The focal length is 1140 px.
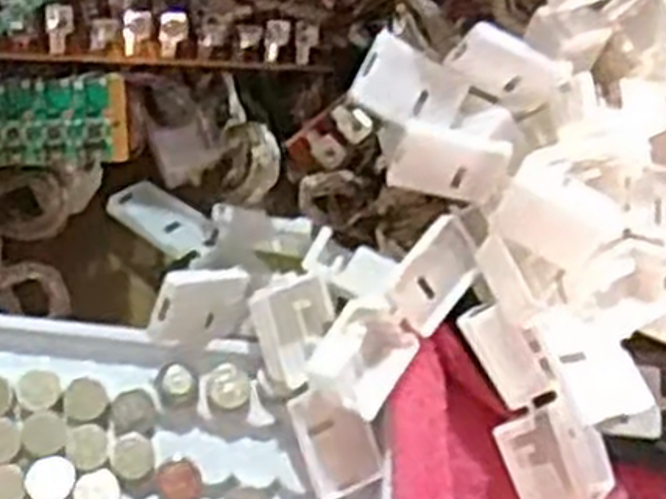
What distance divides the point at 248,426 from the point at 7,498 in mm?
64

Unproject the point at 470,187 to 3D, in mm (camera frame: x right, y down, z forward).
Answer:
(34, -16, 294)

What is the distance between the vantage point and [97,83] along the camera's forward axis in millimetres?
287

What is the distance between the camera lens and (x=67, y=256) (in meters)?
0.322

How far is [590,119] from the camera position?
285 mm

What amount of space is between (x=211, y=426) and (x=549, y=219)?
0.101 metres

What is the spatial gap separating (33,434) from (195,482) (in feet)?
0.140

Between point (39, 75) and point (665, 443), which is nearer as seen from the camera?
point (39, 75)

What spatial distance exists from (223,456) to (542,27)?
136mm

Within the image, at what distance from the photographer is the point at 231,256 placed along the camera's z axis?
0.320m

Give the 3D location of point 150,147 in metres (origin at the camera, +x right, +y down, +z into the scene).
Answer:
(-0.054, -0.030, 0.331)

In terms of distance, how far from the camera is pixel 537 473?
298mm

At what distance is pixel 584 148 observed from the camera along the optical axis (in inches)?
11.27

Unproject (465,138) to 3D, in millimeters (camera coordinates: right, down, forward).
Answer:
(32, -28, 286)

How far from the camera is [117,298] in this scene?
0.322 meters

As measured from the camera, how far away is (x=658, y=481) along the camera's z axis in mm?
324

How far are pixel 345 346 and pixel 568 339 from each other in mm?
53

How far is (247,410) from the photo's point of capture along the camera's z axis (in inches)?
11.89

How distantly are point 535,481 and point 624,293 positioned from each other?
5.5cm
